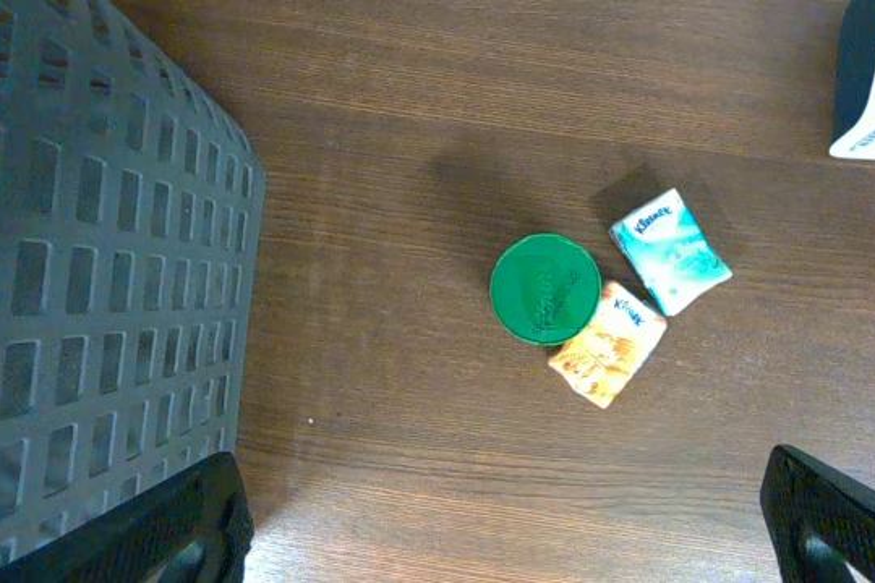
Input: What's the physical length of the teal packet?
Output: 7.2 cm
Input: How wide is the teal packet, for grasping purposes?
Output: 5.0 cm
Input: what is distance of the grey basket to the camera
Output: 24.0 cm
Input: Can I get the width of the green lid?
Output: 6.5 cm
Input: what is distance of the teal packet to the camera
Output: 36.1 cm
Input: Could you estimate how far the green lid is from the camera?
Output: 31.0 cm
